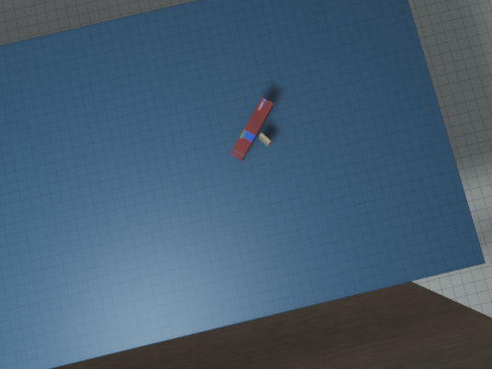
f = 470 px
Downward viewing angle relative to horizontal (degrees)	87 degrees
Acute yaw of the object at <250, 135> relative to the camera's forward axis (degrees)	34 degrees
